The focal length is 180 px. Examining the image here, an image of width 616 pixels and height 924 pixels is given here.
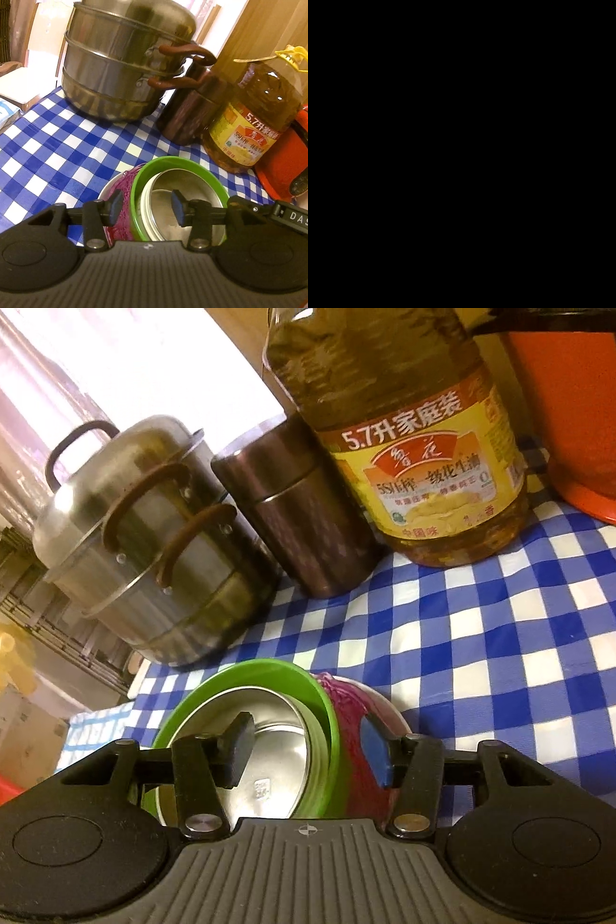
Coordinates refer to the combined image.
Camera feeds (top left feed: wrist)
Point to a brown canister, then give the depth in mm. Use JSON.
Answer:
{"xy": [190, 111], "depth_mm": 376}

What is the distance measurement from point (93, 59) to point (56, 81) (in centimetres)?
97.5

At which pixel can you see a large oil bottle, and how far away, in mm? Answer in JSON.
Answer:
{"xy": [256, 106], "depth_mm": 308}

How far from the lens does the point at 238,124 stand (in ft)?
1.136

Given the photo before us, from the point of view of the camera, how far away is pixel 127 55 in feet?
0.828

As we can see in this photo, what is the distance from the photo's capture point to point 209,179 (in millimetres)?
240

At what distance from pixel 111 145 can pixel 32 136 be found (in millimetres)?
155

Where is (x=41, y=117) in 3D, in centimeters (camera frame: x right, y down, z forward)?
(-22.8, -7.4, 29.8)

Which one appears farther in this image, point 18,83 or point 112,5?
point 18,83

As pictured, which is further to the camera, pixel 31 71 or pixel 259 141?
pixel 31 71

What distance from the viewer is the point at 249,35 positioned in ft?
1.104

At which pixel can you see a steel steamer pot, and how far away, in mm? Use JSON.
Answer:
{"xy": [123, 61], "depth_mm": 259}

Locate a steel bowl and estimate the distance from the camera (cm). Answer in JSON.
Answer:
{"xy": [188, 188], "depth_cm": 23.8}

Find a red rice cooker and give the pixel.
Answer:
[302, 151]

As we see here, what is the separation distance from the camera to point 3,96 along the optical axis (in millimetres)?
676

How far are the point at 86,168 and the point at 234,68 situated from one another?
0.420 metres

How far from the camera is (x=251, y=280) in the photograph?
39 millimetres

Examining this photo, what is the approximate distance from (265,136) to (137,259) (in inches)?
14.80

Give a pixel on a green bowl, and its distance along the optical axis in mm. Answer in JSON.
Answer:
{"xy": [166, 161], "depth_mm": 223}

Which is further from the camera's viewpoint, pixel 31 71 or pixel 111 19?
pixel 31 71

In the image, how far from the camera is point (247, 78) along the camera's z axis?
0.311 m

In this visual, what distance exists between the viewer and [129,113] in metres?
0.357

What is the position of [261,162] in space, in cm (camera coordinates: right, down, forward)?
(32.9, 2.8, 46.5)
